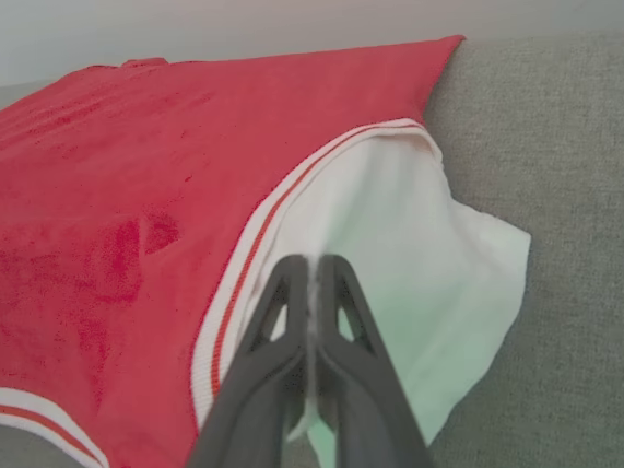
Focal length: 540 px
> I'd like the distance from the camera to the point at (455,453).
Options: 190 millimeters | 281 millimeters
190 millimeters
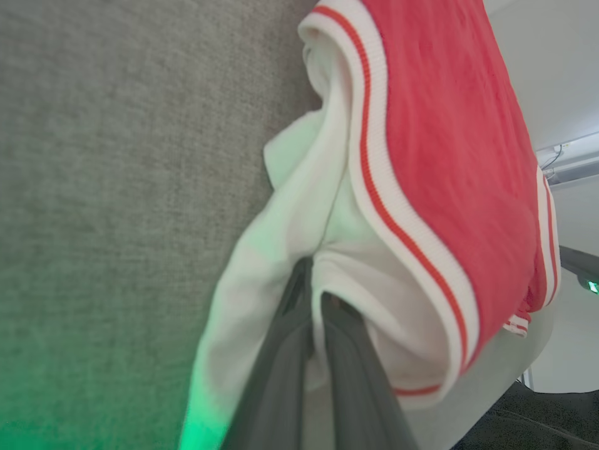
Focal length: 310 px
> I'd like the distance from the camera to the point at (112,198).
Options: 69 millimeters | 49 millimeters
69 millimeters
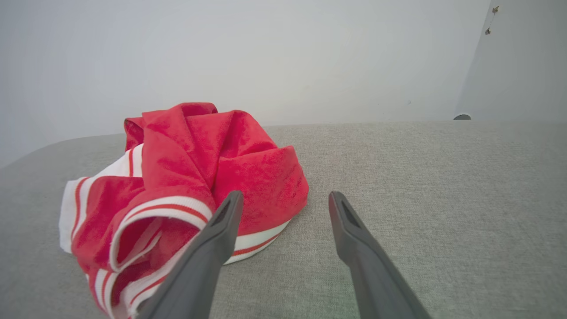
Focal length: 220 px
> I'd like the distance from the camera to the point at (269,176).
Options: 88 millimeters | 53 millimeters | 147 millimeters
147 millimeters
